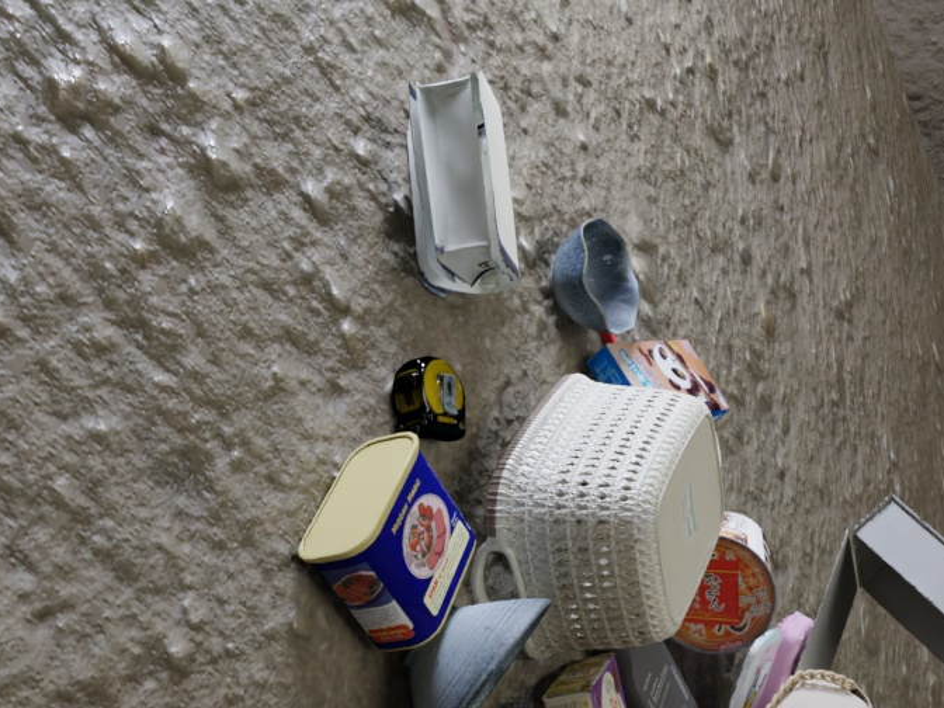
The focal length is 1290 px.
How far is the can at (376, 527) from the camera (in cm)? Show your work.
Opposite edges: (330, 484), (446, 619)
Actual size ≈ 11.7 cm
Size in the image = √((446 − 330)² + (619 − 484)²) = 178 px
Depth = focal length × actual size ÷ size in the image = 1290 × 11.7 ÷ 178 = 84.8 cm
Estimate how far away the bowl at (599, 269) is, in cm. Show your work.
Opposite edges: (598, 218), (598, 332)
Actual size ≈ 10.5 cm
Size in the image = 332 − 218 = 114 px
Depth = focal length × actual size ÷ size in the image = 1290 × 10.5 ÷ 114 = 118.8 cm
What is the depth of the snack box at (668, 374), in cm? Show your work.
Opposite edges: (586, 361), (729, 408)
Actual size ≈ 14.5 cm
Size in the image = √((729 − 586)² + (408 − 361)²) = 151 px
Depth = focal length × actual size ÷ size in the image = 1290 × 14.5 ÷ 151 = 123.9 cm
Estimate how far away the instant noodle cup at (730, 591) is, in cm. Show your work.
Opposite edges: (753, 520), (698, 651)
Actual size ≈ 14.1 cm
Size in the image = √((753 − 698)² + (651 − 520)²) = 142 px
Depth = focal length × actual size ÷ size in the image = 1290 × 14.1 ÷ 142 = 128.1 cm
